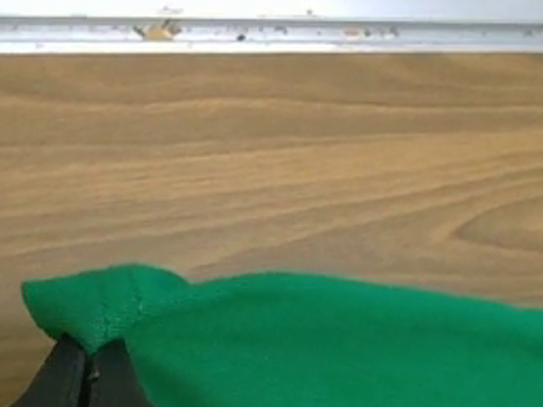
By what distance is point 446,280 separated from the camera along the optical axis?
0.289m

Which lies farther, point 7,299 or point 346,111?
point 346,111

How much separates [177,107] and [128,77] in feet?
0.058

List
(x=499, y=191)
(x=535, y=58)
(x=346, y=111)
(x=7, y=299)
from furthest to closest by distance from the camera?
(x=535, y=58), (x=499, y=191), (x=346, y=111), (x=7, y=299)

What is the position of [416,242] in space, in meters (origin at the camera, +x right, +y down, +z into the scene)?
(0.047, 0.013, 0.287)

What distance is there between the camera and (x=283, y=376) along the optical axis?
0.240 meters

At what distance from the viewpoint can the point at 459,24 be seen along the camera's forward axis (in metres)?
0.353

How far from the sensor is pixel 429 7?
0.344 meters

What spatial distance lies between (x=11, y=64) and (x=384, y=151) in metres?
0.128

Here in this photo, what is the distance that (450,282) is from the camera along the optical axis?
289 millimetres

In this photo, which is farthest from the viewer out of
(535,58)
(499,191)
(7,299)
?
(535,58)

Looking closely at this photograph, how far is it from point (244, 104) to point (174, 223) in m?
0.048

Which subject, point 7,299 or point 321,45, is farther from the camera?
point 321,45

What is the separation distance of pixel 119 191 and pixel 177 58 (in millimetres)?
49

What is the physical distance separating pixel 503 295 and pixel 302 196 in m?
0.081

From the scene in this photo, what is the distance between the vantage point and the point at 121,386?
11.0 centimetres

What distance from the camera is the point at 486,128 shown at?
31.5 cm

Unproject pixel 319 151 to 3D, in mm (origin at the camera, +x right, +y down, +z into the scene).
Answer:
(14, -17, 279)

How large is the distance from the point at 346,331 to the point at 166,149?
0.255ft

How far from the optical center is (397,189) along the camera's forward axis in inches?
11.40

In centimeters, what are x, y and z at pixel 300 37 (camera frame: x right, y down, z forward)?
(0.9, -6.1, 31.5)

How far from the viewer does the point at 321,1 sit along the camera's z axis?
32.0 centimetres
